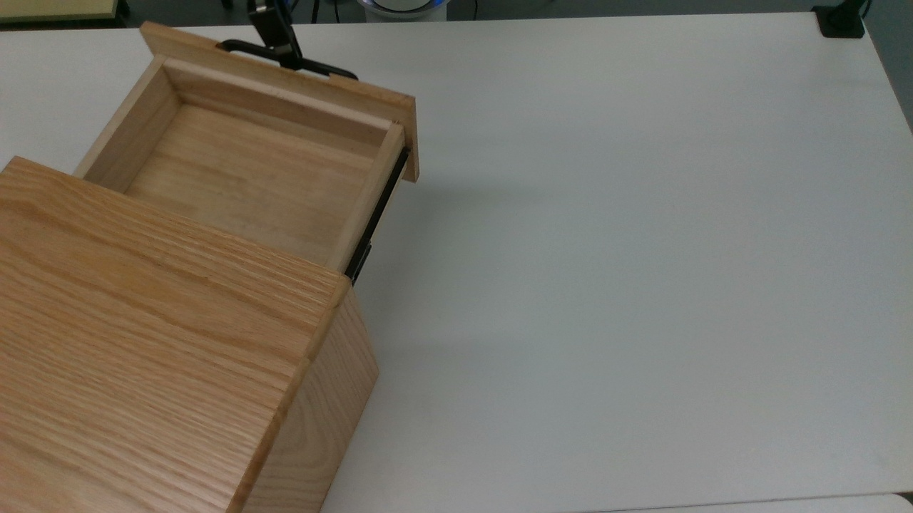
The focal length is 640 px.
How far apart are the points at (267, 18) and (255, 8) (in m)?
0.01
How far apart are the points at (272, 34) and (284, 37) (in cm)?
1.3
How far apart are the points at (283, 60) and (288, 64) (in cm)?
0.7
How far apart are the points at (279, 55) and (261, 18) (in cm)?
7.2
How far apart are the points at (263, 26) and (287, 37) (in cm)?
3.0
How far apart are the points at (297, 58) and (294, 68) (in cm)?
1.2
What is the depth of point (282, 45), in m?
0.67
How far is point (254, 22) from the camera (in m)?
0.61
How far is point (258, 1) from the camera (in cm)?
60.4
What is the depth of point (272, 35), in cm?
64.8
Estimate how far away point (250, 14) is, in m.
0.60
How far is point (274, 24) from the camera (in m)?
0.62
